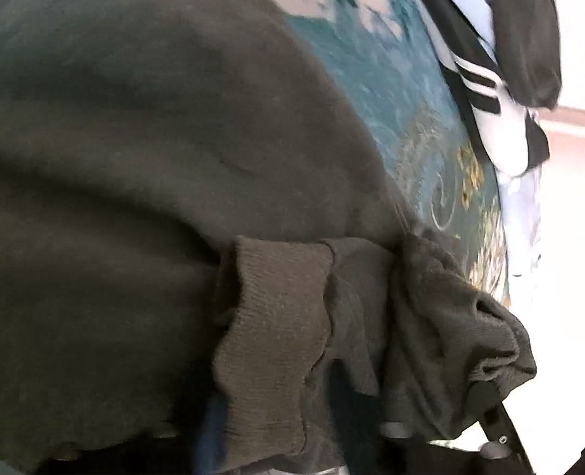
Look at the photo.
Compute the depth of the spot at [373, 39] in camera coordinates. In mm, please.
About 208 mm

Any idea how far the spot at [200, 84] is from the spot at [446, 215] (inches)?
About 12.6 in

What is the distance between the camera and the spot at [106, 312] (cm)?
About 8.6 cm

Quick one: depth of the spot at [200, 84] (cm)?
About 8.8 cm

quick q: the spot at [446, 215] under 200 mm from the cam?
No

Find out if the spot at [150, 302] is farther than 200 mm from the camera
No

